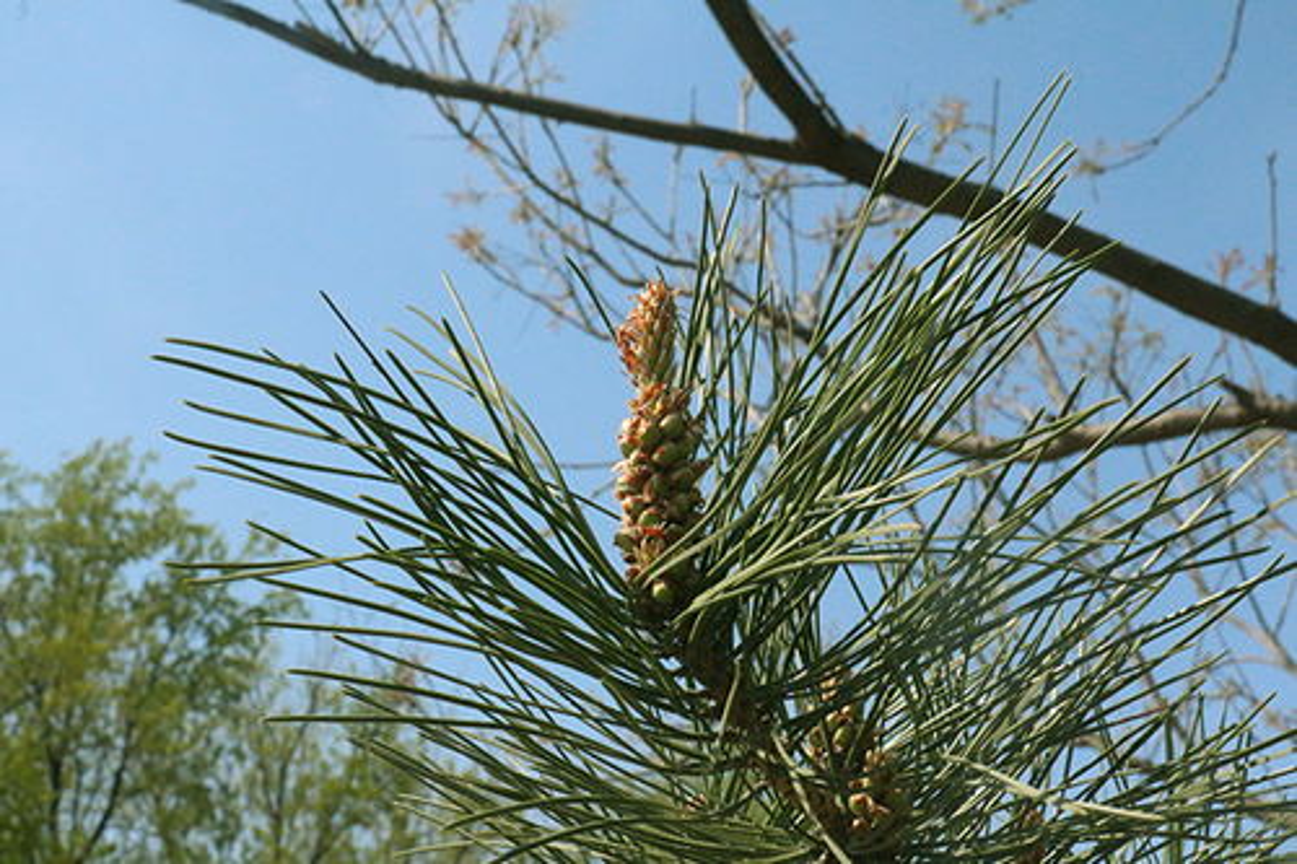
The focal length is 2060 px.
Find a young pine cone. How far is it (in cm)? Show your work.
Location: (657, 457)
Edge pixels: (652, 284), (660, 618)
Span in the image = sqrt((660 - 652)^2 + (618 - 284)^2) = 334 px
Actual span: about 8.0 cm
Depth = focal length * actual span / span in the image = 2060 * 8.0 / 334 = 49.3 cm
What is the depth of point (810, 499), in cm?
46.5
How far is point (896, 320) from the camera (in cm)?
45.1
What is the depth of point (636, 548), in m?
0.490
